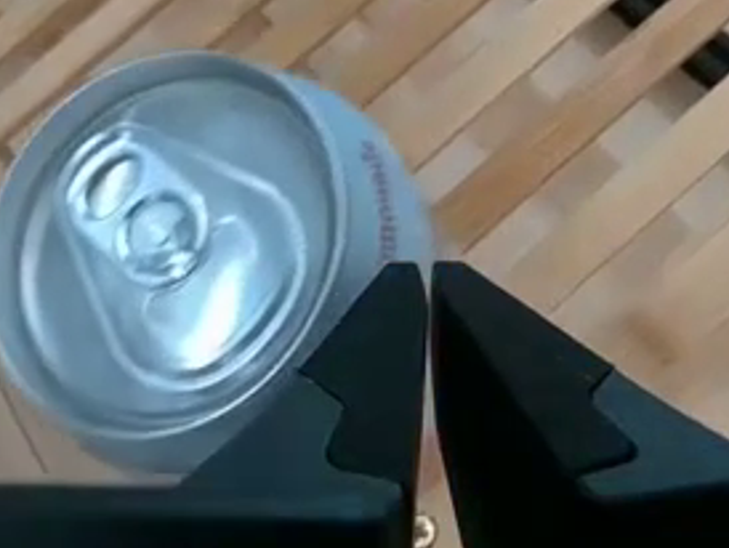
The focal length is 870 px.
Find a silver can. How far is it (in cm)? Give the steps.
Location: (211, 206)
Endpoints: (14, 381), (344, 104)
Apparent size = √((344 - 14)² + (381 - 104)²) = 431 px
Actual size ≈ 5.9 cm
Depth = focal length · actual size / apparent size = 870 · 5.9 / 431 = 11.9 cm
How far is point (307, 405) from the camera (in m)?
0.068
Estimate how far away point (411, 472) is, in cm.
6.1
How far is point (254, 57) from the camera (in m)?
0.270
